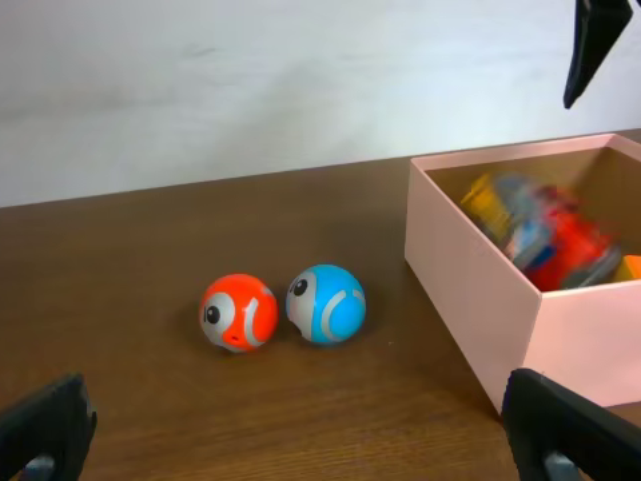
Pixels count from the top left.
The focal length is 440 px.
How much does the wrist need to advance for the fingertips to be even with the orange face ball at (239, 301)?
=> Looks like 184 mm.
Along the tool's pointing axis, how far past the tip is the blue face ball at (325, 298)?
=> Looks like 183 mm.
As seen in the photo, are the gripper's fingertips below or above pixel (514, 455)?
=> In the photo, the gripper's fingertips are above pixel (514, 455).
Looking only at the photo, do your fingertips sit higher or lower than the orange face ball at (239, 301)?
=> In the photo, the fingertips appear lower than the orange face ball at (239, 301).
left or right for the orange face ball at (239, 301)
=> Left, as far as I can tell.
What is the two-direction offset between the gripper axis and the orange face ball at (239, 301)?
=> Move 44 mm to the left and 99 mm down.
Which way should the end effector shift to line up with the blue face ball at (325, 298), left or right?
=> The answer is right.
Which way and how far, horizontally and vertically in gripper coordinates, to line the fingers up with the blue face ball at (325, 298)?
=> The sideways and vertical offset from the gripper's axis to the blue face ball at (325, 298) is 16 mm to the right and 96 mm down.
